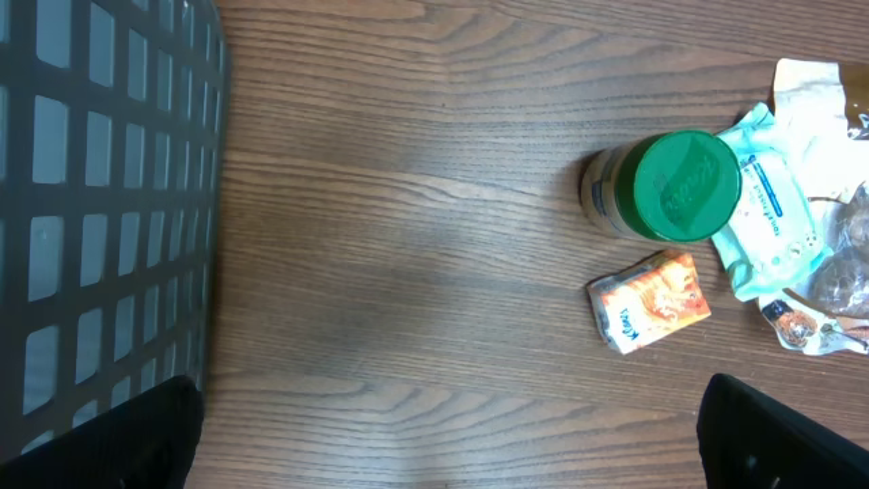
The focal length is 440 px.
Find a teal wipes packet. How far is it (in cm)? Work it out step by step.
Position in the image: (774, 250)
Edge pixels: (726, 130), (788, 285)
Size in pixels = sqrt((788 - 726)^2 + (285 - 130)^2) = 167 px
Physical size: about 12.4 cm
Depth = focal length * physical size / size in pixels = 440 * 12.4 / 167 = 32.7 cm
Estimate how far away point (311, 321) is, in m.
0.333
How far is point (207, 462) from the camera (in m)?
0.339
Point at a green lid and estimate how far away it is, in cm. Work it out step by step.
Position in the image: (680, 177)
Edge pixels: (678, 132), (678, 241)
Size in pixels = 241 - 132 = 109 px
Physical size: about 5.9 cm
Depth = focal length * physical size / size in pixels = 440 * 5.9 / 109 = 23.8 cm
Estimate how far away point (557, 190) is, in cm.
33.5
